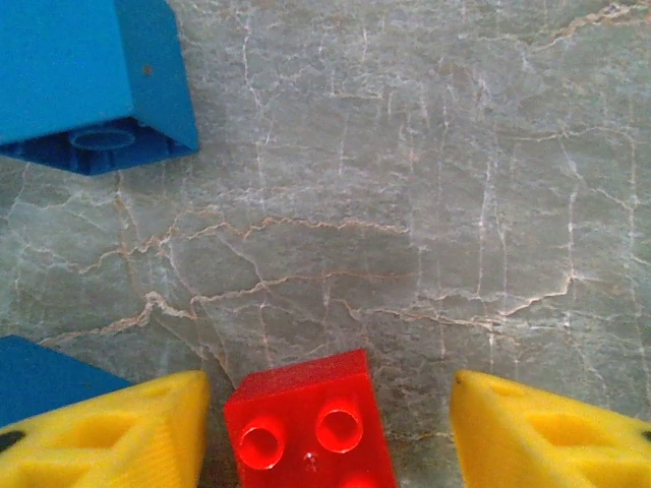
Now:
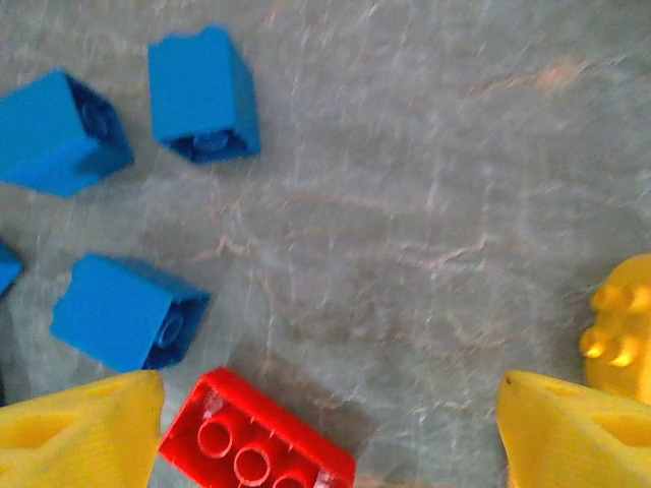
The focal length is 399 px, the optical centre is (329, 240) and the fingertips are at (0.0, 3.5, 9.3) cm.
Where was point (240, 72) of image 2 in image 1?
[144, 10]
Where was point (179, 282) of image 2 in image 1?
[91, 368]
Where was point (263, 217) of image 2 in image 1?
[213, 257]
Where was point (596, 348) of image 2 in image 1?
out of view
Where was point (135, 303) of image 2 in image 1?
out of view
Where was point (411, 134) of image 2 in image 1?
[447, 109]
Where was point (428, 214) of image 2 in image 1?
[480, 241]
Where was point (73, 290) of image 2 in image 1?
out of view
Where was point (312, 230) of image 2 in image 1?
[295, 275]
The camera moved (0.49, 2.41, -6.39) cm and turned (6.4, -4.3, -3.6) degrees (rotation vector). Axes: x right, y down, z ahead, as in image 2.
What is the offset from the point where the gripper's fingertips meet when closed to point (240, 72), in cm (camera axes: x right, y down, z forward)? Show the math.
In image 1: (144, 10)
Lens distortion: small
With the camera's turn undone = (144, 10) rotated by (-6.4, 4.3, 3.6) degrees = (200, 62)
Shift in x = 200 − 240 = -40 px
Pixels from centre = 200 − 329 = -129 px
Depth = (focal length × move right − pixels from centre × move ahead) ÷ shift = (399 × 0.49 − (-129) × (-6.39)) ÷ (-40) = (195.51 − 824.31) ÷ (-40) = -628.8 ÷ (-40) = 15.7 cm
Right of the camera = (x − centre x) × depth ÷ focal length = (240 − 329) × 15.7 ÷ 399 = -3.5 cm
Down from the camera = (y − centre y) × depth ÷ focal length = (72 − 240) × 15.7 ÷ 399 = -6.6 cm
Offset = (right, down, depth) − fingertips = (-3.5, -6.6, 15.7) − (0.0, 3.5, 9.3) = (-3.5, -10.1, 6.4) cm
Would the fingertips close on that exact spot? no
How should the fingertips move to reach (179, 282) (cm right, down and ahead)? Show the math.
In image 1: (91, 368)
Lens distortion: small
With the camera's turn undone = (91, 368) rotated by (-6.4, 4.3, 3.6) degrees = (113, 398)
Shift in y = 398 − 282 = 116 px
Pixels from centre = 398 − 240 = 158 px
Depth = (focal length × move down − pixels from centre × move ahead) ÷ shift = (399 × 2.41 − 158 × (-6.39)) ÷ 116 = (961.59 − (-1009.62)) ÷ 116 = 1971.21 ÷ 116 = 17.0 cm
Right of the camera = (x − centre x) × depth ÷ focal length = (179 − 329) × 17.0 ÷ 399 = -6.4 cm
Down from the camera = (y − centre y) × depth ÷ focal length = (282 − 240) × 17.0 ÷ 399 = 1.8 cm
Offset = (right, down, depth) − fingertips = (-6.4, 1.8, 17.0) − (0.0, 3.5, 9.3) = (-6.4, -1.7, 7.7) cm
Would the fingertips close on that exact spot? no
